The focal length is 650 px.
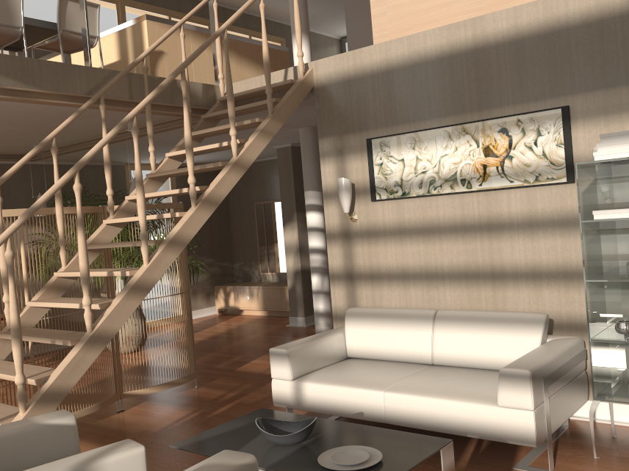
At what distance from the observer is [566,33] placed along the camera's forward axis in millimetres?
4077

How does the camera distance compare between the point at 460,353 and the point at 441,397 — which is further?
the point at 460,353

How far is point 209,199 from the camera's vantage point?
4.38 meters

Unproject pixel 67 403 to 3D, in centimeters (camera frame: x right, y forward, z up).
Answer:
(-212, 560, -144)

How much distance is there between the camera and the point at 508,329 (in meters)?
3.97

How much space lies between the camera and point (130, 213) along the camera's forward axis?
499 centimetres

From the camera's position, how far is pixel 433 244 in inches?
188

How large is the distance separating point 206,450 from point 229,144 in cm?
233

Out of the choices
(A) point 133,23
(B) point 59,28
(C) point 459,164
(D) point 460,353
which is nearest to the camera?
(D) point 460,353

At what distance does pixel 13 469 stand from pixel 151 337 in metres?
5.87

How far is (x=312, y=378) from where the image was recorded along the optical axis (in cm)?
420

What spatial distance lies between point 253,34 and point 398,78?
718cm

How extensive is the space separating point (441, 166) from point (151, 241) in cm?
208

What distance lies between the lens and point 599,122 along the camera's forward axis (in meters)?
4.00

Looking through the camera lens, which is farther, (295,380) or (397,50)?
(397,50)

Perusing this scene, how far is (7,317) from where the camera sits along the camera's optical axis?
4235mm

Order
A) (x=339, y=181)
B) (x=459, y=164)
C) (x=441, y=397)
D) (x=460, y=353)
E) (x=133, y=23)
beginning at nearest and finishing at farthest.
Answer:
1. (x=441, y=397)
2. (x=460, y=353)
3. (x=459, y=164)
4. (x=339, y=181)
5. (x=133, y=23)

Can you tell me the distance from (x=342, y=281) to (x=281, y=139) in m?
3.08

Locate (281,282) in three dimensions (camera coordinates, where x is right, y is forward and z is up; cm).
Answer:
(-52, 1019, -73)

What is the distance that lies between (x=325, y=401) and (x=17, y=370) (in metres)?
1.78

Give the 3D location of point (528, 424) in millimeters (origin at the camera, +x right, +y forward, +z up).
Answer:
(1068, 3269, -943)

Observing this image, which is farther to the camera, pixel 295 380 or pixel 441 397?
pixel 295 380

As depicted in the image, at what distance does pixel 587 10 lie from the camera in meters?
3.99
